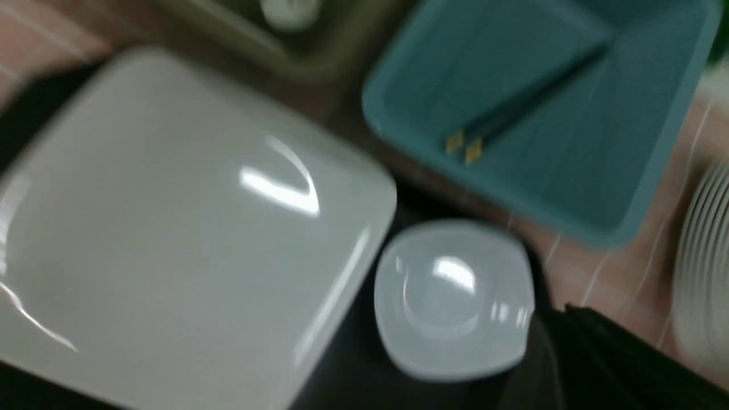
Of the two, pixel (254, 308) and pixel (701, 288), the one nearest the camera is pixel (254, 308).
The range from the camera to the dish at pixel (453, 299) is fifteen inches.
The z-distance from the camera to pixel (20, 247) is twelve inches.
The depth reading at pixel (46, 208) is twelve inches.
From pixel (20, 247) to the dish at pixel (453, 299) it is eleven inches.
